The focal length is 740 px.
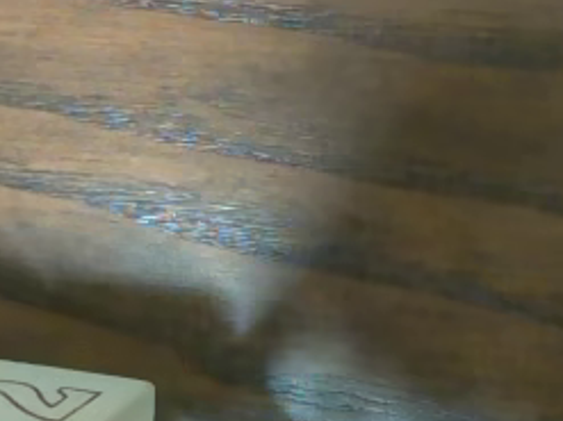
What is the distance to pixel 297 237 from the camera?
106 millimetres

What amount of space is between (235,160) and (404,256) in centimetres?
2.8

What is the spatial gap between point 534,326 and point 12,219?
0.260ft

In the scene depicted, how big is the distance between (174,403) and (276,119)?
4.6cm

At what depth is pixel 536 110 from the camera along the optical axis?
97 mm

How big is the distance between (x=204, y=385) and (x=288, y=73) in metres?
0.05

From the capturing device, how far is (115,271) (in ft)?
0.37

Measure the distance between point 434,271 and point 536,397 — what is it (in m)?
0.02

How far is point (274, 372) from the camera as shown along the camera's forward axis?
4.26 inches

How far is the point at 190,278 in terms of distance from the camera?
4.34 inches

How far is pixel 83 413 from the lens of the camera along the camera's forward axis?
9.8 centimetres

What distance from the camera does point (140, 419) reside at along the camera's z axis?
0.353ft

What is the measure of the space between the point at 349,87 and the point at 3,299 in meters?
0.06

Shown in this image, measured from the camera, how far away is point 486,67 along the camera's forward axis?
9.9cm

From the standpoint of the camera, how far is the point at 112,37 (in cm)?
11.0

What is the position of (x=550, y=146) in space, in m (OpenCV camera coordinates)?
(0.036, -0.008, 0.097)

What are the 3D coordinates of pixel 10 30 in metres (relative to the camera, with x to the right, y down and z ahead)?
(-0.040, -0.026, 0.114)

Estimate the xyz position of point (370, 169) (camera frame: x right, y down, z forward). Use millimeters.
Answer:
(13, -6, 103)
